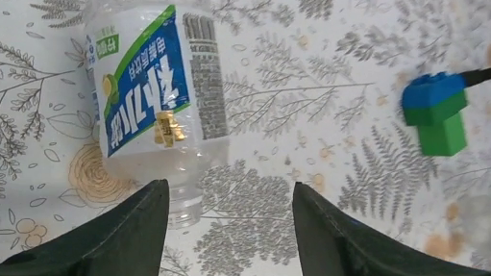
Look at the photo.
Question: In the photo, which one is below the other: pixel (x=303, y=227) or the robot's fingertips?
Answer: Pixel (x=303, y=227) appears below the robot's fingertips in the photo.

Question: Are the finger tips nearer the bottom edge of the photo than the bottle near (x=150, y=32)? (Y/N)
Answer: Y.

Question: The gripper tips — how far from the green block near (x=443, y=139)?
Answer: 12.2 inches from the fingertips.

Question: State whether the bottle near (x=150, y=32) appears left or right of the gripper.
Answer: The bottle near (x=150, y=32)? left.

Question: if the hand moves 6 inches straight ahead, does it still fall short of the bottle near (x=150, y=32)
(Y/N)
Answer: N

